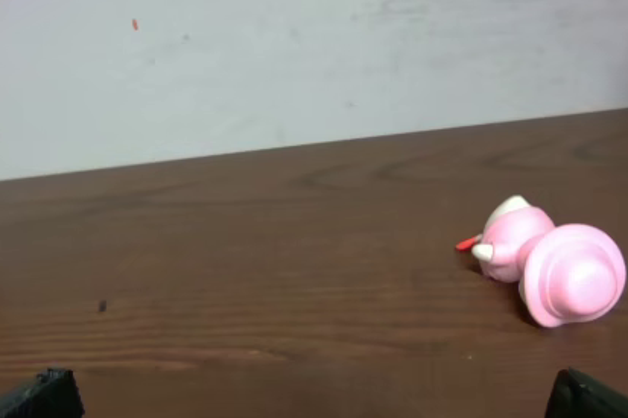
true length of the pink toy at (566, 265):
9.6 centimetres.
breadth of the pink toy at (566, 265):
5.5 centimetres.
